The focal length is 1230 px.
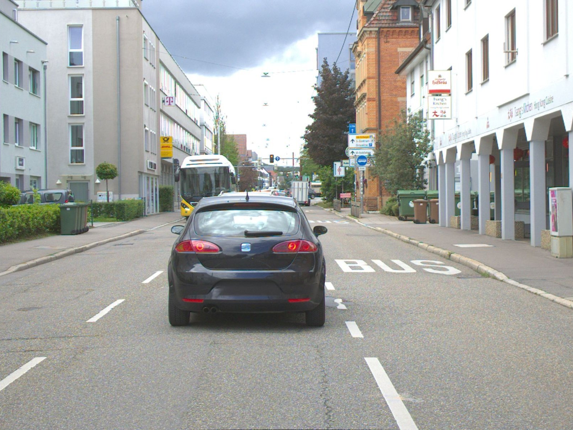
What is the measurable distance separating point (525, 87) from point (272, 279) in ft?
64.7

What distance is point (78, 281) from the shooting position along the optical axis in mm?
20888

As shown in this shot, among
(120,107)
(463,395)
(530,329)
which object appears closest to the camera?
(463,395)

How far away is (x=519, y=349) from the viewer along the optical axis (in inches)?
464

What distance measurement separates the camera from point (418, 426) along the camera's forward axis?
7.94 m

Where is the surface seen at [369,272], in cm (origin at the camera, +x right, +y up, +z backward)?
(150, -104, -2225)

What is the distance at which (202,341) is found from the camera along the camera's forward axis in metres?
12.3

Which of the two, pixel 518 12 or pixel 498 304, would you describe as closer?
pixel 498 304

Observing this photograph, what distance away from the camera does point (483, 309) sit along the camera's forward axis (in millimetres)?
15866

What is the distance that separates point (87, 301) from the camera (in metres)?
17.1

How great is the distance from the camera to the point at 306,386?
9494mm

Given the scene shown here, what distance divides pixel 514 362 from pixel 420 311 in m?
4.37

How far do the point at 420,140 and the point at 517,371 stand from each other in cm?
4911

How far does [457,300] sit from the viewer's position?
55.8ft

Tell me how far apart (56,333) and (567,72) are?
16.0 meters

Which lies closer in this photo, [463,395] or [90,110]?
[463,395]

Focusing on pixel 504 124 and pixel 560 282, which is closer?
pixel 560 282

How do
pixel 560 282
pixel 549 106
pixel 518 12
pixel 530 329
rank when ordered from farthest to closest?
pixel 518 12 > pixel 549 106 > pixel 560 282 > pixel 530 329

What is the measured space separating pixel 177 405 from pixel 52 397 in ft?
3.57

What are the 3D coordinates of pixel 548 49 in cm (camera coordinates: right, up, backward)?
(602, 376, -2816)

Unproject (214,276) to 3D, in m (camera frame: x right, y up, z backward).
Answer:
(-0.74, -0.63, -12.64)

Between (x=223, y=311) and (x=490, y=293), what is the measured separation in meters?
6.63

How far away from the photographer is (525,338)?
42.0ft
